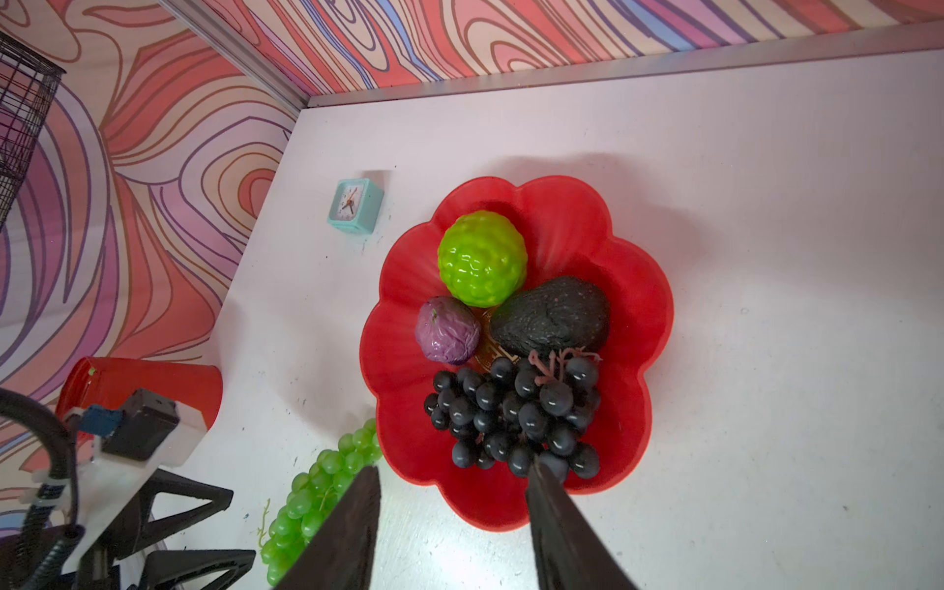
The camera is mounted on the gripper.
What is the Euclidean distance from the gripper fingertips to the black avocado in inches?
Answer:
6.3 in
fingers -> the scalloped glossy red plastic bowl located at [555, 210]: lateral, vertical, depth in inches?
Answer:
right 3.1 in / up 0.9 in / forward 8.3 in
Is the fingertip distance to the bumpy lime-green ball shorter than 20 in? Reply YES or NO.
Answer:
YES
